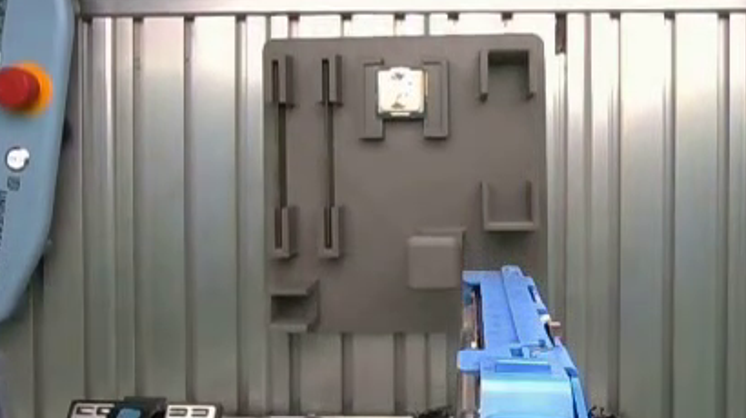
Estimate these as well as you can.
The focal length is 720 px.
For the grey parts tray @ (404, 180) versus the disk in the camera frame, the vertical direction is up.
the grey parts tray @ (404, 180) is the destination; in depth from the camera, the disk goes farther
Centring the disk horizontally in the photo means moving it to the left.
